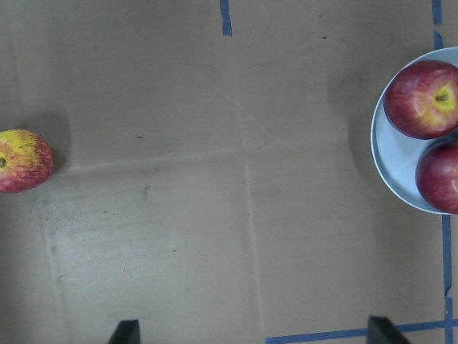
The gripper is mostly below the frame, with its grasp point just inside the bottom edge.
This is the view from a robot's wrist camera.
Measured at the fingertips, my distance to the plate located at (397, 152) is 34.7 centimeters.
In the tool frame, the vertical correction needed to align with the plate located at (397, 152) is 7.8 centimeters up.
